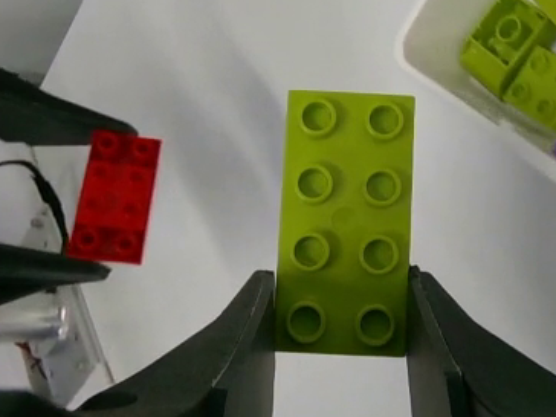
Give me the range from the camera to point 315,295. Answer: Close to 14.1 centimeters.
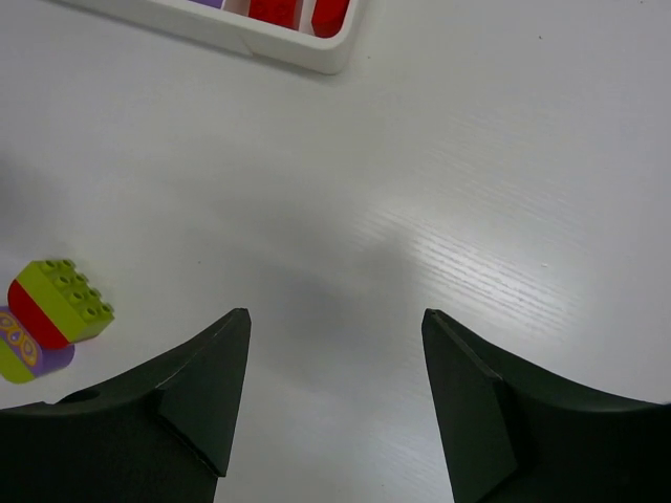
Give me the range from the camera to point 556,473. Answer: Close to 6.0 centimeters.
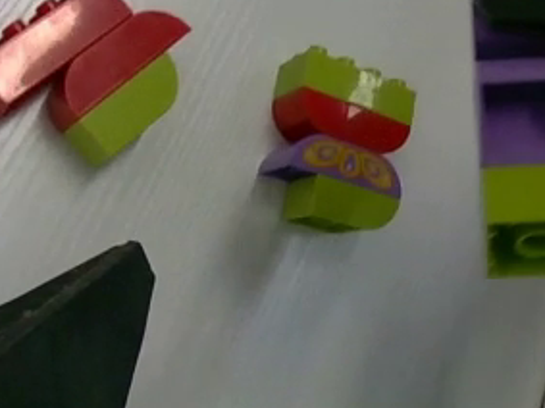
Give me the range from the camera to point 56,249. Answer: Close to 32.4 centimeters.
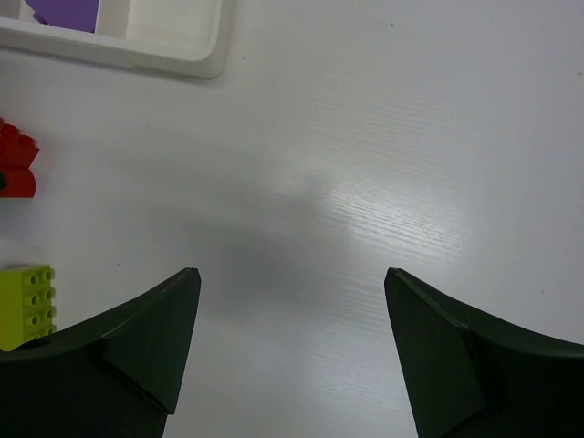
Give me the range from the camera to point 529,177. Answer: Close to 28.0 centimeters.
